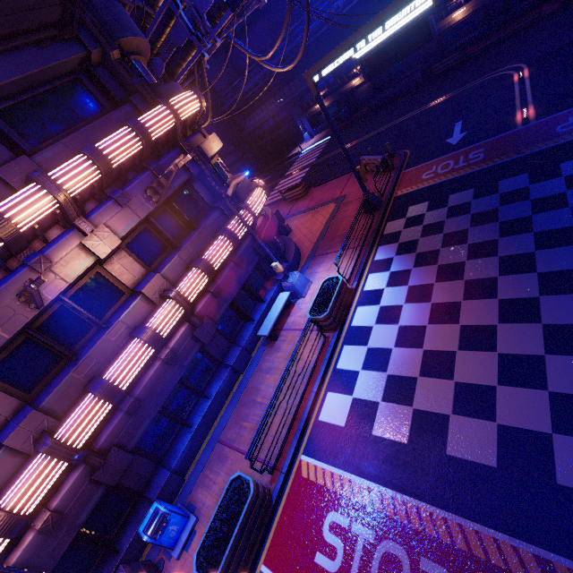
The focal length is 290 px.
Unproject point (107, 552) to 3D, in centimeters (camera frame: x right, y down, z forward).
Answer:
(-552, 824, 886)

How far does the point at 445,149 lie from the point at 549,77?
6027 mm

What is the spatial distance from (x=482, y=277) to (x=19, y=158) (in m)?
13.9

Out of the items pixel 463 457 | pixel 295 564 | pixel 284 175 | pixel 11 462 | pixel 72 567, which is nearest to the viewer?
pixel 463 457

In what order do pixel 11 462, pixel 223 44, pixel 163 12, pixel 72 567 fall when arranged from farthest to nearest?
pixel 223 44, pixel 163 12, pixel 72 567, pixel 11 462

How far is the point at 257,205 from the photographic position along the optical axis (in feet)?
43.3

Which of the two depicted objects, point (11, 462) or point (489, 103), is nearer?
point (11, 462)

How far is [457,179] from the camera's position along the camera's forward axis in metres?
13.5

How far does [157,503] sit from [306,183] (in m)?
25.0

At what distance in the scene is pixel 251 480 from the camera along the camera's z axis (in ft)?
25.3

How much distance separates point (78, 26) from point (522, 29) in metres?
29.9

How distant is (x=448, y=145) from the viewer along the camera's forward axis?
16.3 meters

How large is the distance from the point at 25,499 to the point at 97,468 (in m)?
1.68

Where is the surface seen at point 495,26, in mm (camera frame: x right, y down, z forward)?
(18037, -22440, 24719)

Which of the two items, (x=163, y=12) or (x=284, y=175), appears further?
(x=284, y=175)

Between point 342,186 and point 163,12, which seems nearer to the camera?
point 163,12

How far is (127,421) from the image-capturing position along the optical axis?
29.9 ft

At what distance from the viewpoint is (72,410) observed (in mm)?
7941

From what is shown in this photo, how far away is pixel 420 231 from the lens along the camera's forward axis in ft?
41.0

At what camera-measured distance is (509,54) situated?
20.2 meters

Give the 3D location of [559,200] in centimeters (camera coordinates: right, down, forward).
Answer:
(902, -283, 948)

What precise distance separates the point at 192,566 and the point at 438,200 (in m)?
16.1

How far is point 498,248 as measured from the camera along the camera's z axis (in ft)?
31.4
